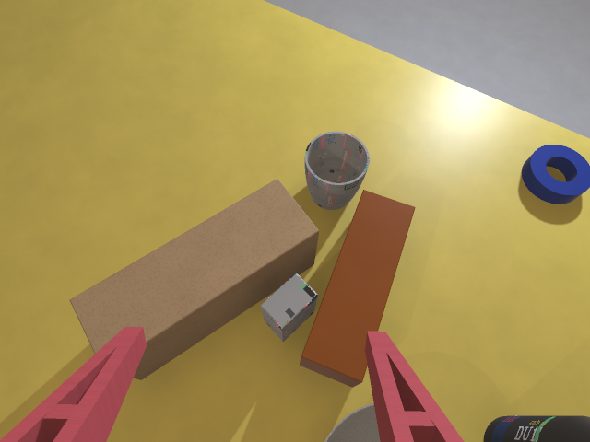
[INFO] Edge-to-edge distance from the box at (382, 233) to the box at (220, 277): 2.1cm
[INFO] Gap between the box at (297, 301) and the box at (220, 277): 1.2cm
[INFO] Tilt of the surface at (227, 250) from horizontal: 0°
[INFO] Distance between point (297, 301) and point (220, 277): 6.3cm
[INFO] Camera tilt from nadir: 26°
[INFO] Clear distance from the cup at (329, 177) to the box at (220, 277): 3.4cm
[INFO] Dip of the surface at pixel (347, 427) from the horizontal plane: 64°
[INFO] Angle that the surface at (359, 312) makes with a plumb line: 90°
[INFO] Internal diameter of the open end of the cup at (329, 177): 5.6cm
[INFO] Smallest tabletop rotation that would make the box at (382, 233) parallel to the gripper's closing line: 69°
